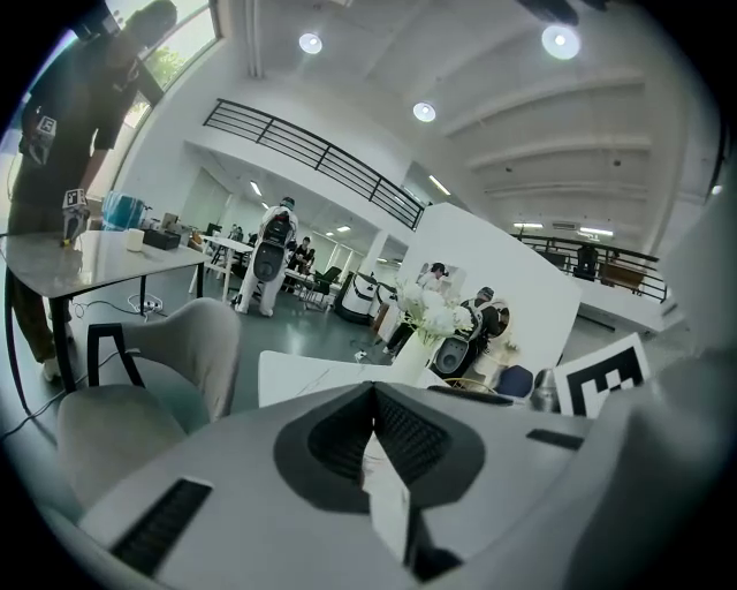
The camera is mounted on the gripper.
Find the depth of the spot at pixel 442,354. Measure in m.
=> 1.853 metres
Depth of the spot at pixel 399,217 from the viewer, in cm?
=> 484.1 centimetres
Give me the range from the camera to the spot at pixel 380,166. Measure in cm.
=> 407.6 centimetres
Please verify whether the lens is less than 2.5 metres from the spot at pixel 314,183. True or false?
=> False
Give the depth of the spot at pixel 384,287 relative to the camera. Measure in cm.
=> 407.2 centimetres
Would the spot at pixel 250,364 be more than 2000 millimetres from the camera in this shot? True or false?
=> False
